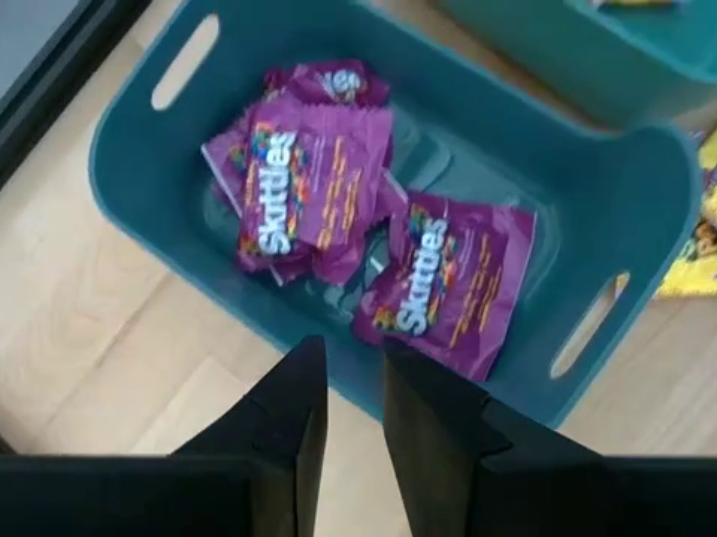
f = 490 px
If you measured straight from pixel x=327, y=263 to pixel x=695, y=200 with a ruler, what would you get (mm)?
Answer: The distance is about 138 millimeters.
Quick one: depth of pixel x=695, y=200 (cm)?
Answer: Looks like 17.3 centimeters.
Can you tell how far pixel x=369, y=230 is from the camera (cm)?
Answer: Approximately 24.6 centimeters.
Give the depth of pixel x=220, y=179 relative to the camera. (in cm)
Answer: Looks like 24.2 centimeters.
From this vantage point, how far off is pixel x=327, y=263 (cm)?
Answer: Around 22.0 centimeters.
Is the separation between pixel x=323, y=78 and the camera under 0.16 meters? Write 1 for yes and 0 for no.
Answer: 0
